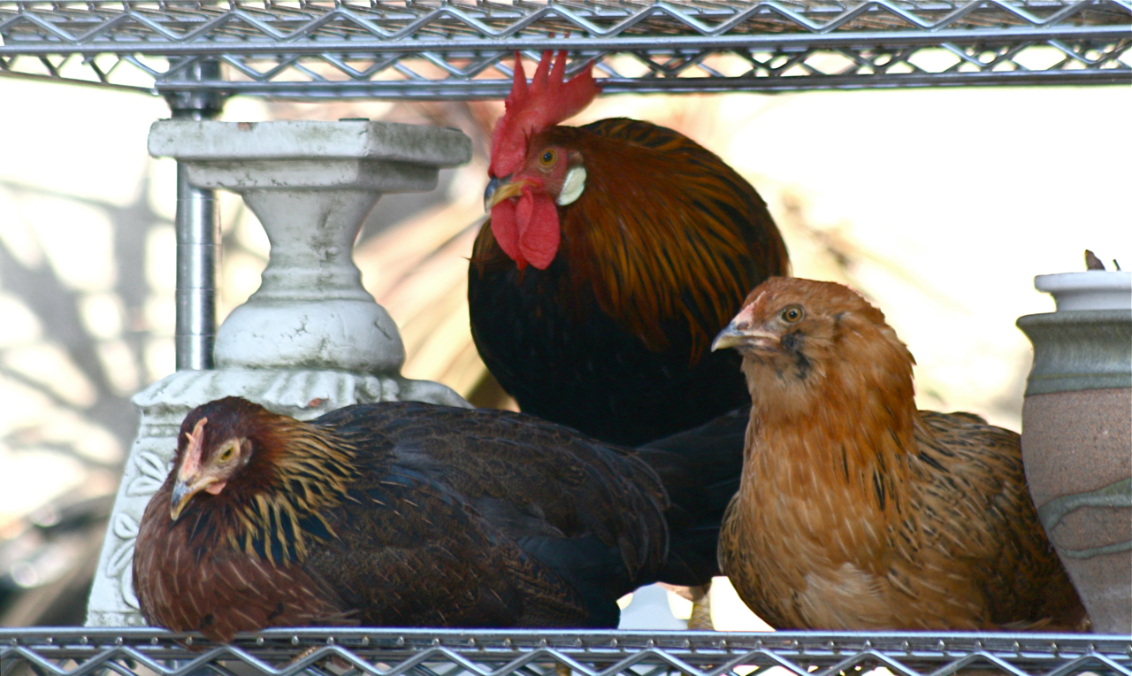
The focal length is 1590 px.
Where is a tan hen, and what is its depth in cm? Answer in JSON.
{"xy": [873, 485], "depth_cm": 94.5}
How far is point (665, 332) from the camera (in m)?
1.182
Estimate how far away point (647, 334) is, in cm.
117.7
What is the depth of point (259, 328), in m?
1.114
